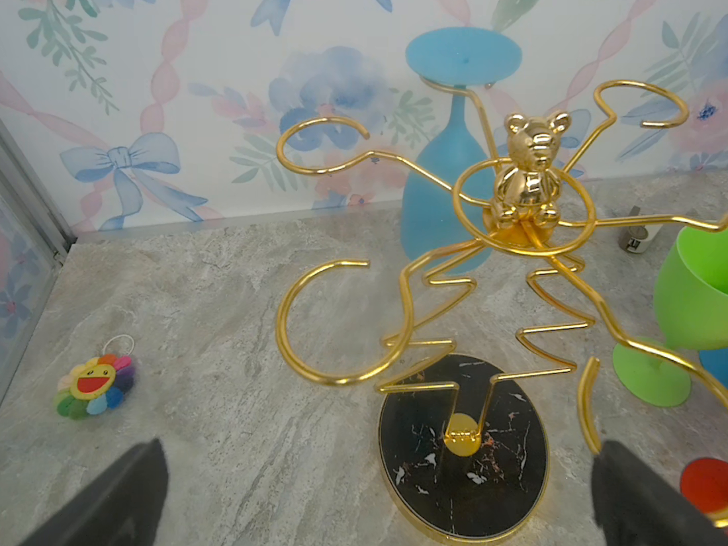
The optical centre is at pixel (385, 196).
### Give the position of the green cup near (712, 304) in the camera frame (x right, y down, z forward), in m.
0.258, 0.066, 0.343

